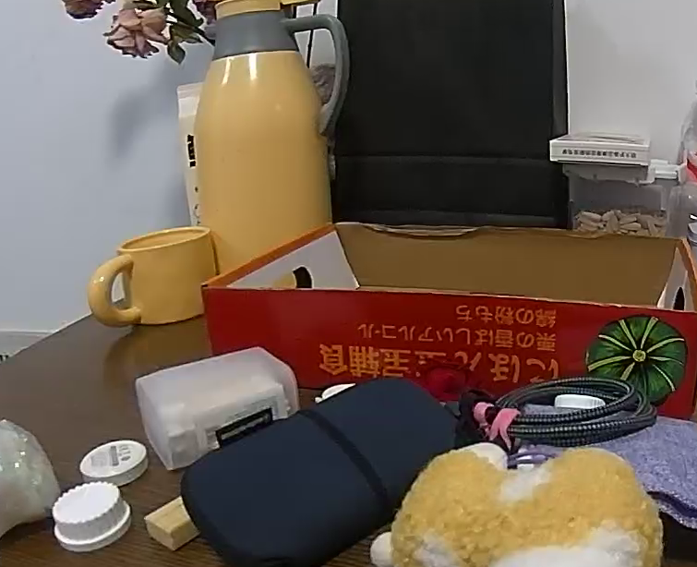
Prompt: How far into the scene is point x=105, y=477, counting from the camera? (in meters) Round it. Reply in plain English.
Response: The camera sees point x=105, y=477 at a depth of 0.36 meters.

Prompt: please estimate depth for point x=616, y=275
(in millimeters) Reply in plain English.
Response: Relative to the camera, point x=616, y=275 sits at a depth of 581 millimeters.

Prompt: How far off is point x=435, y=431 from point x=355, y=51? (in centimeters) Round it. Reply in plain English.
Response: The Euclidean distance from point x=355, y=51 to point x=435, y=431 measures 57 centimeters.

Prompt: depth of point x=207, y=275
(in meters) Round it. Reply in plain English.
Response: Point x=207, y=275 lies at roughly 0.68 meters from the camera.

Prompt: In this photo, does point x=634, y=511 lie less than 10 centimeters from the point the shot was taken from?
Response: No

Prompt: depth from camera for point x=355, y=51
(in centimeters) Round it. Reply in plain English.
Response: Point x=355, y=51 is at a depth of 78 centimeters.

